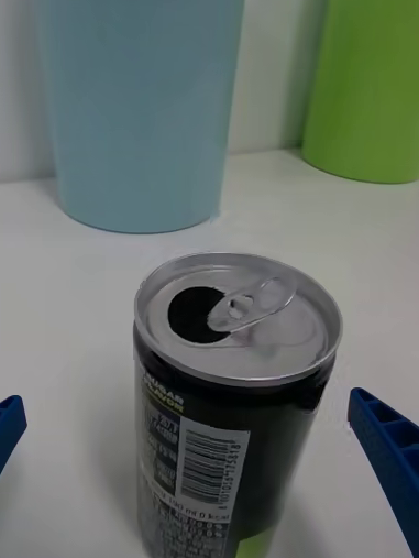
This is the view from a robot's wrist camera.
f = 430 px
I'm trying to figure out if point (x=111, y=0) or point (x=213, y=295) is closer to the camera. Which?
point (x=213, y=295)
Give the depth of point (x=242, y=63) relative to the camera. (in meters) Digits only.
0.486
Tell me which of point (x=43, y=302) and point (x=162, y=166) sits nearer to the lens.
point (x=43, y=302)
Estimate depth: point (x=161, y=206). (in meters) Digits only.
0.344
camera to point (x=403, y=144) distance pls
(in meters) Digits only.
0.470
